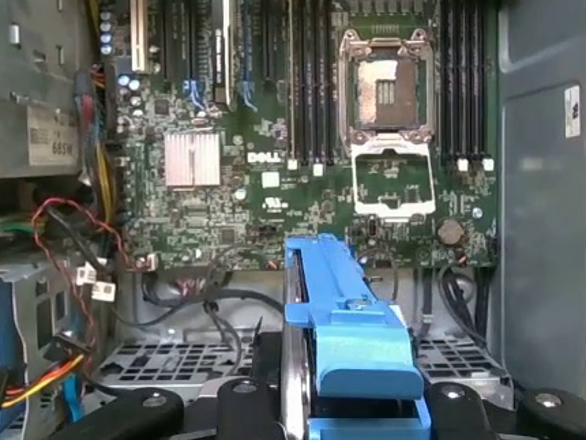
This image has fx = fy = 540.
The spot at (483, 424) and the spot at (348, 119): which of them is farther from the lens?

The spot at (348, 119).

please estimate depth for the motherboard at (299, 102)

~432 millimetres.

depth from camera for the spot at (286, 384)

~111 millimetres.

